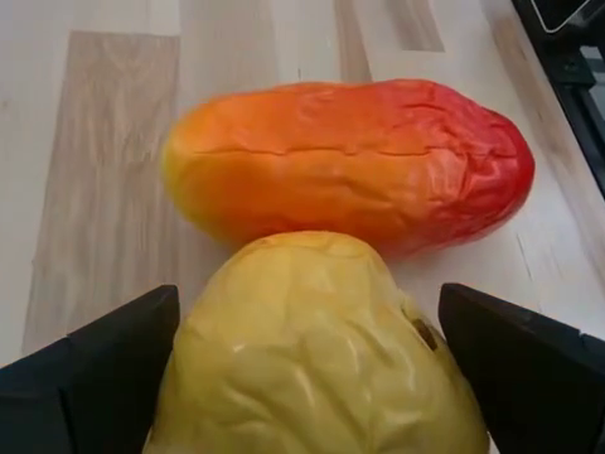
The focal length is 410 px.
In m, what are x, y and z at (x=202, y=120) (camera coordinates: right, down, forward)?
(-0.025, -0.026, 0.099)

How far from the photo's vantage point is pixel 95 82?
0.482ft

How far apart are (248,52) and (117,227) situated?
90 mm

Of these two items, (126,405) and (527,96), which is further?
(527,96)

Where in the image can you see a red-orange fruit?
(357, 159)

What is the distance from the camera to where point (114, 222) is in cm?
12.8

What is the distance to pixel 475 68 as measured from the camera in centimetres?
19.0

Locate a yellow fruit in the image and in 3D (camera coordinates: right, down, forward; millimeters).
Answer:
(311, 341), at (2, 21, 74)

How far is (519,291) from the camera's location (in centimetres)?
15.0

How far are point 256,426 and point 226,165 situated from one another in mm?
57

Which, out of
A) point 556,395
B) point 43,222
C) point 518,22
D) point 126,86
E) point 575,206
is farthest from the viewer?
point 518,22

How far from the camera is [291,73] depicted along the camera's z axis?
0.17m

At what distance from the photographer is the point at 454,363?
8.9 cm

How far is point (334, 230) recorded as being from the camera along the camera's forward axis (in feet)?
0.34

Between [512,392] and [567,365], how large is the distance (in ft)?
0.06

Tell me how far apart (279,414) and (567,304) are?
12.9cm

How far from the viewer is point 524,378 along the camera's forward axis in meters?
0.08

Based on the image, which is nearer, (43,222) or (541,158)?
(43,222)

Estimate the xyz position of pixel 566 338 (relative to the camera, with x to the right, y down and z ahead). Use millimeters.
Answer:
(48, 20, 76)
